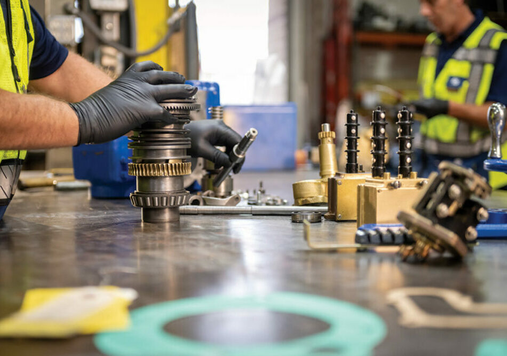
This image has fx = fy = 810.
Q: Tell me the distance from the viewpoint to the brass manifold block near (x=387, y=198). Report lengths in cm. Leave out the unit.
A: 112.5
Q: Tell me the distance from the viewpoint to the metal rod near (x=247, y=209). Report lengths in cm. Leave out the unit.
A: 139.5
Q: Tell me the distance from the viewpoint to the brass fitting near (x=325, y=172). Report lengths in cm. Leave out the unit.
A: 141.8
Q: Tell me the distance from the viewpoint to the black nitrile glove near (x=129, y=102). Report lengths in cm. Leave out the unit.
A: 119.7
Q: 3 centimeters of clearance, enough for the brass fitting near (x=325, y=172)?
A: nope
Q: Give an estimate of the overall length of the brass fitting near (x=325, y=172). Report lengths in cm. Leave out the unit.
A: 13.6
